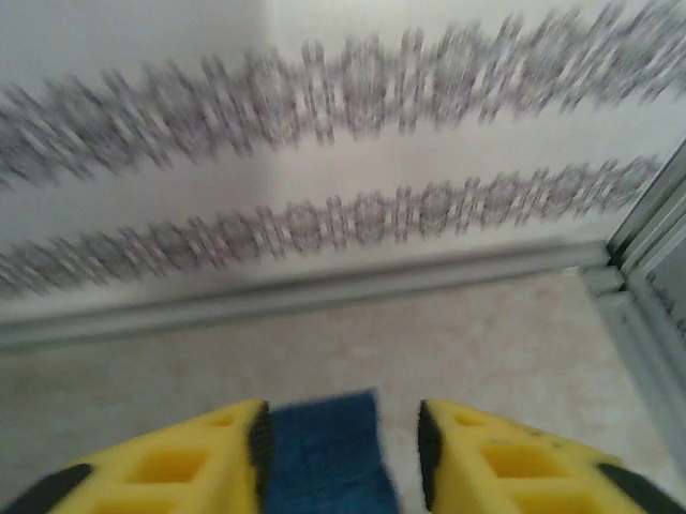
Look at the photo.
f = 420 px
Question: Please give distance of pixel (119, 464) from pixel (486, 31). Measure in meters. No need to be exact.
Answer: around 0.28 m

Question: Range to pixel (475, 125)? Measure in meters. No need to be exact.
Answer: around 0.31 m

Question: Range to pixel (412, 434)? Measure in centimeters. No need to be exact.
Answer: around 35 cm

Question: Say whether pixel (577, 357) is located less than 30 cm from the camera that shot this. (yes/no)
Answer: no

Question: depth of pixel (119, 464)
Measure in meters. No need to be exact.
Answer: around 0.06 m

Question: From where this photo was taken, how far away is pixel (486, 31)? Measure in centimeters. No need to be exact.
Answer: around 25 cm

